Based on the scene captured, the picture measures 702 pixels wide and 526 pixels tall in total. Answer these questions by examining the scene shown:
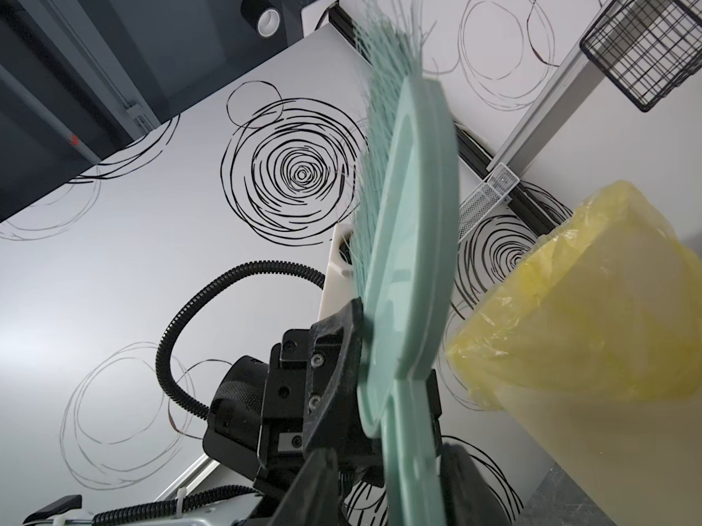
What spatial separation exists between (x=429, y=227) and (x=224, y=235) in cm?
69.5

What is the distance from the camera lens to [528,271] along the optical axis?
358 mm

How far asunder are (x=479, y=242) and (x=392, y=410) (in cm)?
72.0

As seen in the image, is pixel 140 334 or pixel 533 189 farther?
pixel 533 189

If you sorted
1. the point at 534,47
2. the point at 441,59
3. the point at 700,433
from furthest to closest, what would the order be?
the point at 441,59, the point at 534,47, the point at 700,433

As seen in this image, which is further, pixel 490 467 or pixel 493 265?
pixel 493 265

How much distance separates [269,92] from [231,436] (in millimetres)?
707

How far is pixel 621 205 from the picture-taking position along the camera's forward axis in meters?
0.29

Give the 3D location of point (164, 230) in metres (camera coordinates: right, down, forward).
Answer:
(-0.344, -0.057, 0.715)

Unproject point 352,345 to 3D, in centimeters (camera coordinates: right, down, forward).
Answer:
(0.1, 3.1, 14.7)

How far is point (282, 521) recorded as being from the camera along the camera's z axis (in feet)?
0.23

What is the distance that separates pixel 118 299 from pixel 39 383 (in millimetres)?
161

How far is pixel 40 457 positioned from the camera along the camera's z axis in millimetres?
615

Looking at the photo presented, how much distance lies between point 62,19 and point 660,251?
2657mm

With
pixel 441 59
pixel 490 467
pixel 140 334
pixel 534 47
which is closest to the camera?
pixel 534 47

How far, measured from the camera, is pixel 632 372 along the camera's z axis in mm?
257

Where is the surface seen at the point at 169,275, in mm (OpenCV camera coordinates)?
(-324, 20, 695)

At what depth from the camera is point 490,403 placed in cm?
41.0

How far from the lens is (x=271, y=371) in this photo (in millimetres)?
212

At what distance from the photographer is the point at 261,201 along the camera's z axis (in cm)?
73.8

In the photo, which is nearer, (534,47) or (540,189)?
(534,47)

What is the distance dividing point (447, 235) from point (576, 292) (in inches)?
10.12

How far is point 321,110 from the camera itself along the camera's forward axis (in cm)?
79.3
